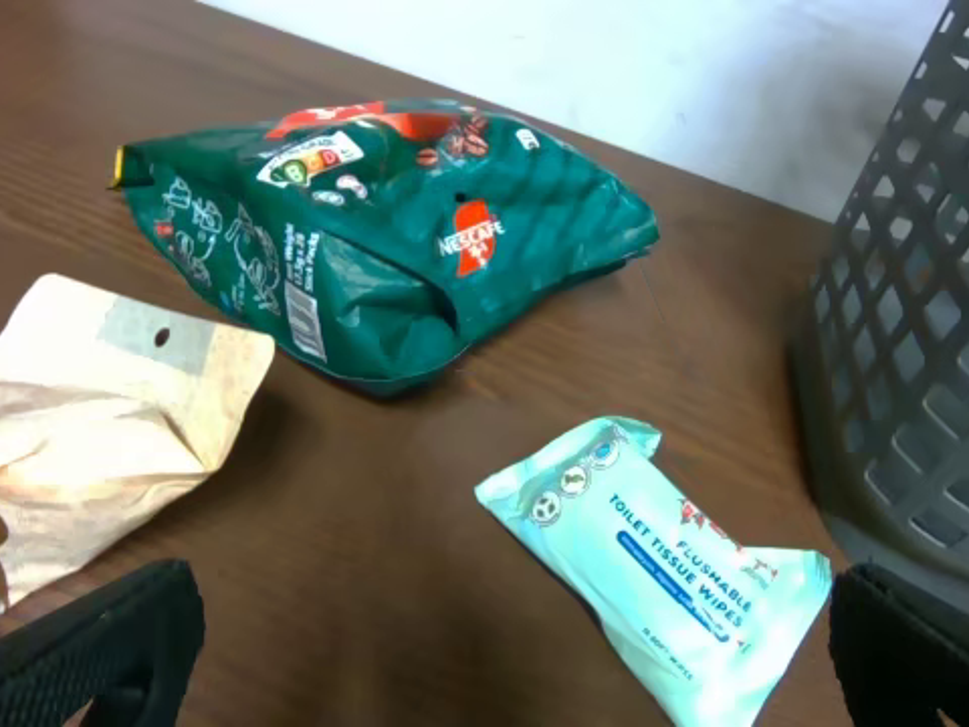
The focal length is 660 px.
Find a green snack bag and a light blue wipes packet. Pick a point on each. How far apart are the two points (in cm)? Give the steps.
Green snack bag: pixel (376, 223), depth ~ 27.8 cm
Light blue wipes packet: pixel (707, 604), depth ~ 22.0 cm
Difference across the image ~ 18.7 cm
Depth difference = 27.8 - 22.0 = 5.8 cm
Total distance = sqrt(difference across the image**2 + depth difference**2) = sqrt(18.7**2 + 5.8**2) = 19.6 cm
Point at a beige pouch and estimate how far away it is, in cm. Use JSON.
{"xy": [39, 451], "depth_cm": 19.2}
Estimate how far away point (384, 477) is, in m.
0.27
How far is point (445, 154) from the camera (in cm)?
31.4
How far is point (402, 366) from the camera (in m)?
0.27
